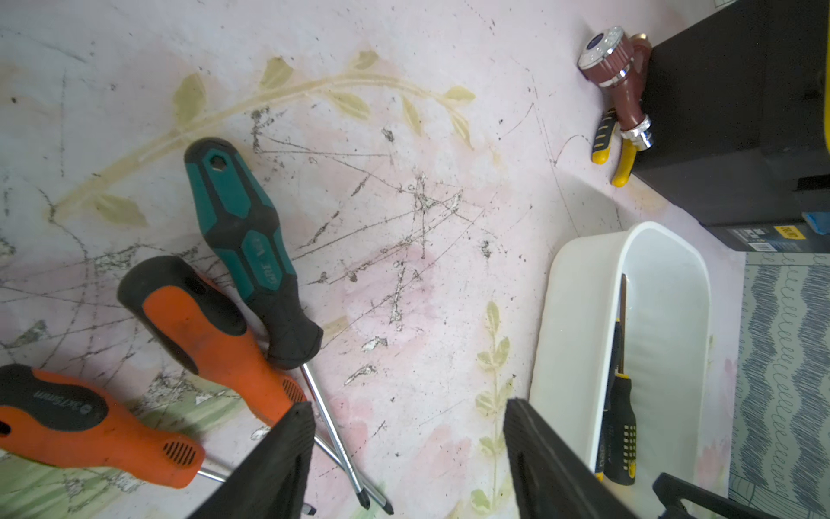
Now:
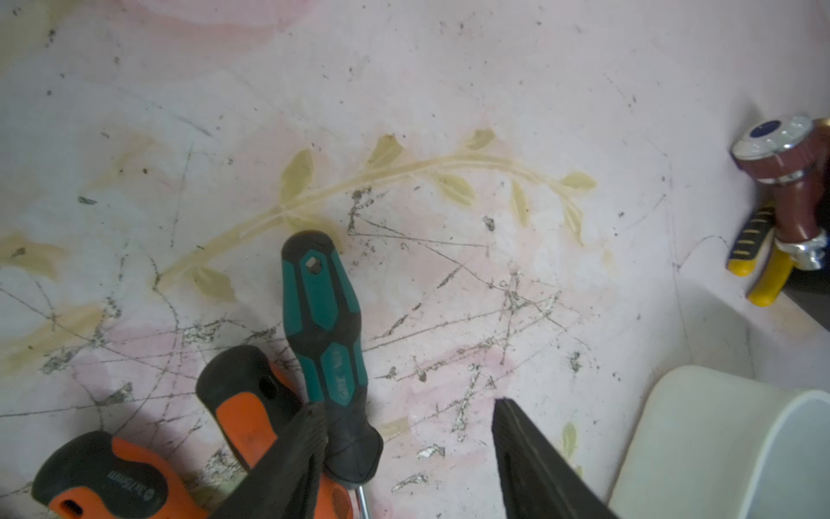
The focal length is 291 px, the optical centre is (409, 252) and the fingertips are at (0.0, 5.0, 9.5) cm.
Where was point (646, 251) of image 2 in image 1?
[527, 151]
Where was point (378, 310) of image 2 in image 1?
[298, 221]
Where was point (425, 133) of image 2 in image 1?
[312, 55]
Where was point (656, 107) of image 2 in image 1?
[513, 29]
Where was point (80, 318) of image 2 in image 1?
out of view
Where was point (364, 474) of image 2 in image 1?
[307, 351]
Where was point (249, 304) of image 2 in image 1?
[163, 227]
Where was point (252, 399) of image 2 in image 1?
[179, 292]
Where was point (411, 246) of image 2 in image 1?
[318, 159]
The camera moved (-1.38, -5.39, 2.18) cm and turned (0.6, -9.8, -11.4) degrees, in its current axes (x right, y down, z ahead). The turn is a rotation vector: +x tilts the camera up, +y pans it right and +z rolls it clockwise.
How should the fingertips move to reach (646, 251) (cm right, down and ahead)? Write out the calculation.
Match in image 1: (527, 151)
Lens distortion: small, but non-square pixels can throw off triangulation
Estimated depth ≈ 21.3 cm
Right of the camera = (x - centre x) · depth / focal length = (646 - 409) · 21.3 / 291 = 17.3 cm
Down from the camera = (y - centre y) · depth / focal length = (251 - 252) · 21.3 / 291 = -0.1 cm
Offset = (right, down, depth) - fingertips = (17.3, -0.1, 21.3) - (0.0, 5.0, 9.5) = (17.3, -5.1, 11.8) cm
Is that point where the fingertips would close? no
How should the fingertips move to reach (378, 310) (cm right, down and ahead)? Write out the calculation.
Match in image 1: (298, 221)
Lens distortion: small
With the camera's turn undone = (298, 221) rotated by (-0.6, 9.8, 11.4) degrees = (359, 210)
Shift in y = 210 - 310 = -100 px
Pixels from centre = 210 - 252 = -42 px
Depth = (focal length · move down - pixels from centre · move ahead) / shift = (291 · (-5.39) - (-42) · 2.18) / (-100) = (-1568.49 - (-91.56)) / (-100) = -1476.93 / (-100) = 14.8 cm
Right of the camera ≈ -1.6 cm
Down from the camera ≈ 2.8 cm
Offset = (right, down, depth) - fingertips = (-1.6, 2.8, 14.8) - (0.0, 5.0, 9.5) = (-1.6, -2.2, 5.3) cm
Is that point where the fingertips would close? no
